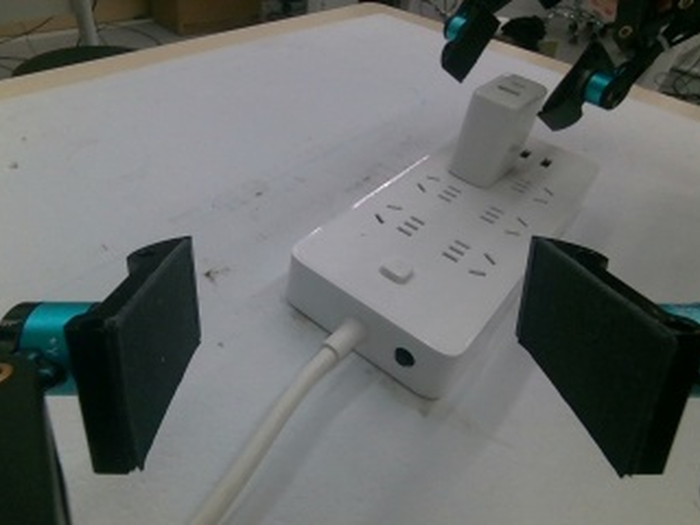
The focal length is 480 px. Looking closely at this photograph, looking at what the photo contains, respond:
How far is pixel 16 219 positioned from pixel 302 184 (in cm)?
16.5

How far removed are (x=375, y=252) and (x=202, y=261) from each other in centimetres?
9.0

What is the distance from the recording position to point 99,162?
291 millimetres

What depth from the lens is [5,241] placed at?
227 mm

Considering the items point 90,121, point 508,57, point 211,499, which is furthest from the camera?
point 508,57

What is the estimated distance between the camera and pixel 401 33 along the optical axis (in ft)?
2.010

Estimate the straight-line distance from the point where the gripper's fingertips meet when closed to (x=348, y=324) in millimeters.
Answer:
86

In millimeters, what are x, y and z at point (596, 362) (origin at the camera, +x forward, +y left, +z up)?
(85, -42, -17)

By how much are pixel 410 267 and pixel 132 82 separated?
0.323 meters

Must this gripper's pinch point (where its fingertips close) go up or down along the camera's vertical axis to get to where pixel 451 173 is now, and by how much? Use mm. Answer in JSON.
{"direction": "up", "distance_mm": 58}

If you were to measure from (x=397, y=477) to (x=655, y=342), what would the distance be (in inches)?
4.72

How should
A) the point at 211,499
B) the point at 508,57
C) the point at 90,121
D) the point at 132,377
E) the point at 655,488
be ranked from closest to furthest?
the point at 132,377 → the point at 211,499 → the point at 655,488 → the point at 90,121 → the point at 508,57

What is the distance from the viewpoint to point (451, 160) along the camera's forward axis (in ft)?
0.918

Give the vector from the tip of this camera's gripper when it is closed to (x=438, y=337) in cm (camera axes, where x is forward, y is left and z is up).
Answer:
(7.1, -3.1, -2.2)

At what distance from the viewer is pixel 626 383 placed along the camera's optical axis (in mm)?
78

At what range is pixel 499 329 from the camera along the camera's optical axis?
23.3cm

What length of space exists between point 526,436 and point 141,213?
221mm

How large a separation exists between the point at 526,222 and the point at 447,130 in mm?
178

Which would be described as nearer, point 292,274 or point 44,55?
point 292,274

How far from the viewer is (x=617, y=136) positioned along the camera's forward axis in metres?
0.457

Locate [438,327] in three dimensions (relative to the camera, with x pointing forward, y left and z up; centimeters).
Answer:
(18.8, -3.4, -2.5)

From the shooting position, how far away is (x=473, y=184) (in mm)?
276

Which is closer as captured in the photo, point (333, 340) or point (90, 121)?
point (333, 340)

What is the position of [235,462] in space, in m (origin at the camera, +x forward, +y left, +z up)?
(0.155, 0.038, -0.067)

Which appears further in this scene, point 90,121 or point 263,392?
point 90,121

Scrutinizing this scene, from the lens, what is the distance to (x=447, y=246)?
0.228m

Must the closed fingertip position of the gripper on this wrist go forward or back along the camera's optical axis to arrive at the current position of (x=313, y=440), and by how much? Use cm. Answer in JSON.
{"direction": "forward", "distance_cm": 6.3}
